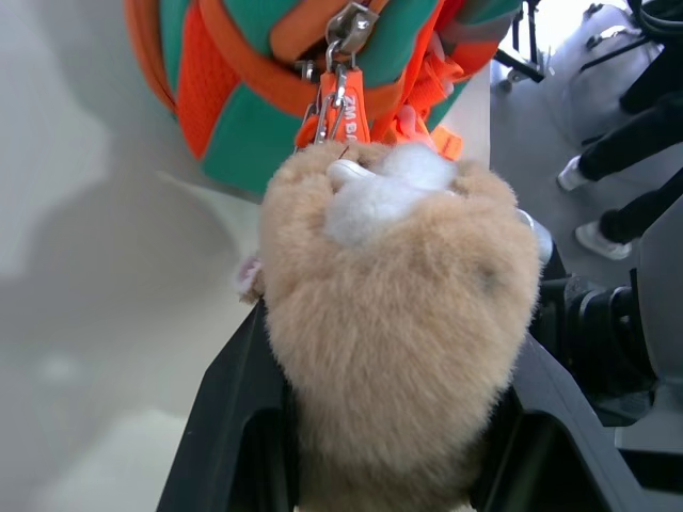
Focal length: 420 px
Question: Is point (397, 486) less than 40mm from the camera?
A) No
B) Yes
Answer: A

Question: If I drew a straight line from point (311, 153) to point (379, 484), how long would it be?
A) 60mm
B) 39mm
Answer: A

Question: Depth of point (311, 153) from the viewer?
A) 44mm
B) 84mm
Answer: B

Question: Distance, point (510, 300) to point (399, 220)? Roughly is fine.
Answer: 20mm

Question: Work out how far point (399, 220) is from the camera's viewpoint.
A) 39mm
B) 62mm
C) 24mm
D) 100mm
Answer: B

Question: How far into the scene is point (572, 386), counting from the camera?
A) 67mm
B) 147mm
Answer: A

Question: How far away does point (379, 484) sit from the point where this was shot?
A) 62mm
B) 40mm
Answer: A

